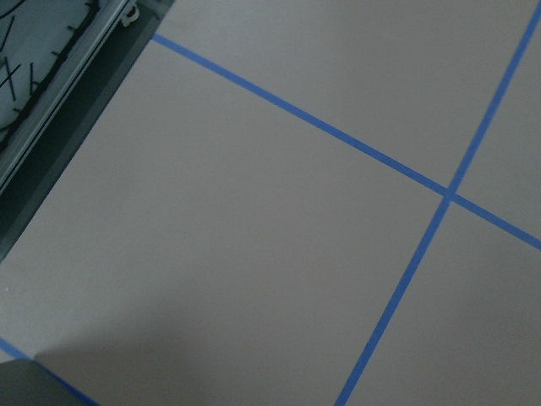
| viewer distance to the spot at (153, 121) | 0.46 m |
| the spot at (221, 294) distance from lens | 0.43 m |
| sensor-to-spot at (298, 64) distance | 0.46 m |
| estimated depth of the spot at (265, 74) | 0.46 m |
